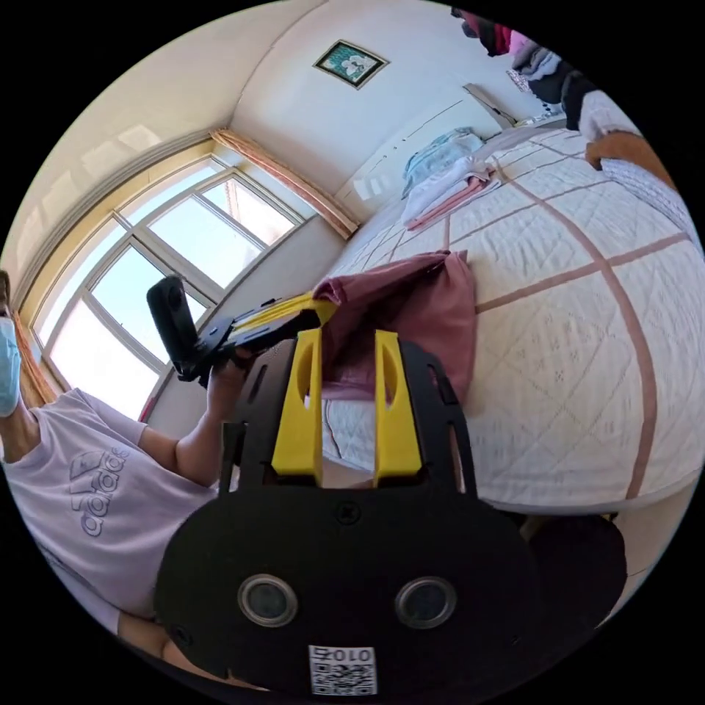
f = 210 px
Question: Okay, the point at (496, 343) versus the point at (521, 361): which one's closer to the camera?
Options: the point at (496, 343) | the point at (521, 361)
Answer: the point at (521, 361)

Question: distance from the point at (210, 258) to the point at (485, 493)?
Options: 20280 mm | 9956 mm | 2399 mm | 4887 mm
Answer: 2399 mm

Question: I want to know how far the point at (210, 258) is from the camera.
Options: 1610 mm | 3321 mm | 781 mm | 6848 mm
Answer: 1610 mm

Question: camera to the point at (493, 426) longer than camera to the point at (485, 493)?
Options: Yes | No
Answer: Yes

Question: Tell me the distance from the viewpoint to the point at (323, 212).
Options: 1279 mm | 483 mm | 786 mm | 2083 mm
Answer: 2083 mm

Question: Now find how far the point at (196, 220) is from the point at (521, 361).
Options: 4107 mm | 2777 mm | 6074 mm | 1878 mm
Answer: 2777 mm

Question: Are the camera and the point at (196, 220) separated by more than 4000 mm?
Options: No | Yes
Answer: No

